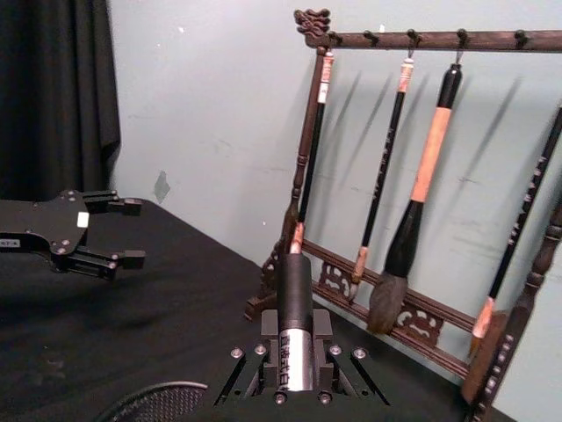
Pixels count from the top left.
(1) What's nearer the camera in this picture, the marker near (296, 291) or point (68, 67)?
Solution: The marker near (296, 291)
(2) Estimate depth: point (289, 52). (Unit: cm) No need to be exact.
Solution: 48 centimeters
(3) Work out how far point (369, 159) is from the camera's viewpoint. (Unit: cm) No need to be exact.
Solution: 42 centimeters
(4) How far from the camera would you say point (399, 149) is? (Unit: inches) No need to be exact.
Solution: 15 inches
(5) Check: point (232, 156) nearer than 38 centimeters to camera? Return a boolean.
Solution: False
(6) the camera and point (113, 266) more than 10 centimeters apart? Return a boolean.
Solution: True
